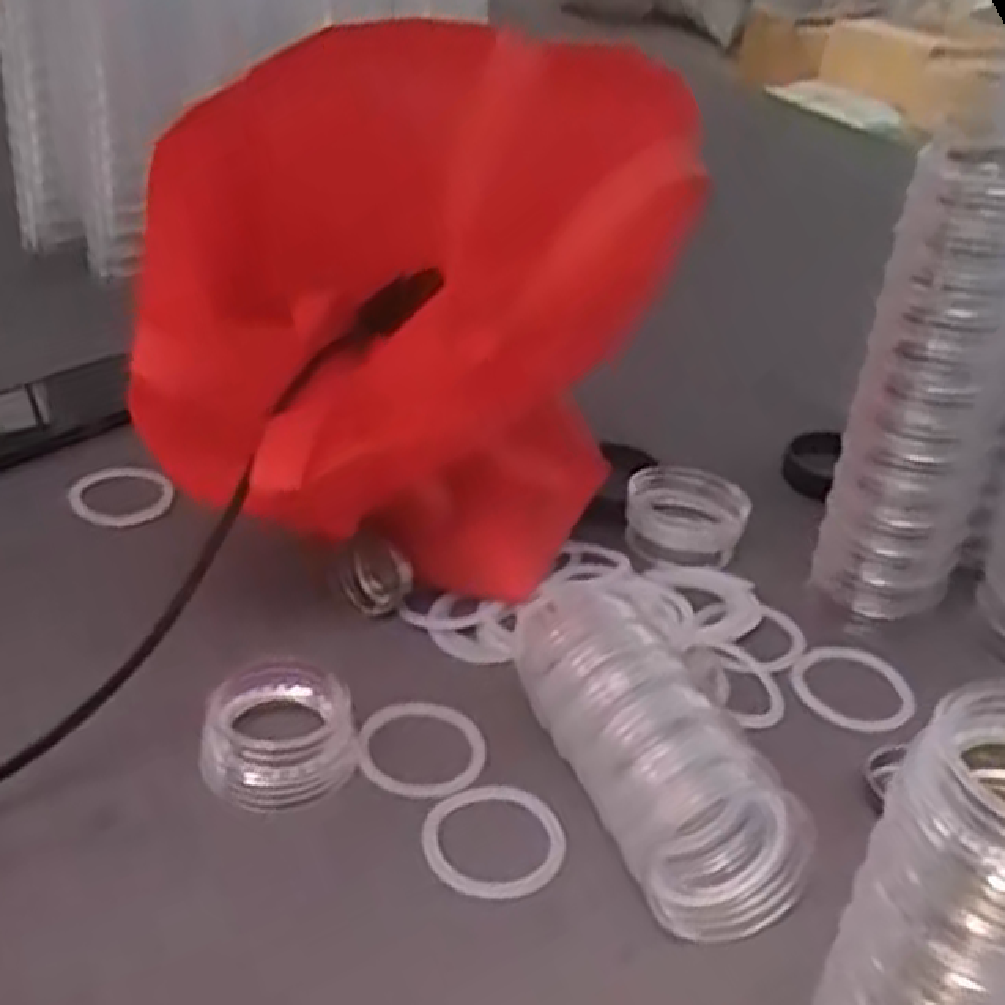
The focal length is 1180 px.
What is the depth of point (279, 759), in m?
0.510
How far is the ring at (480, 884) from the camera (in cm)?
49.0
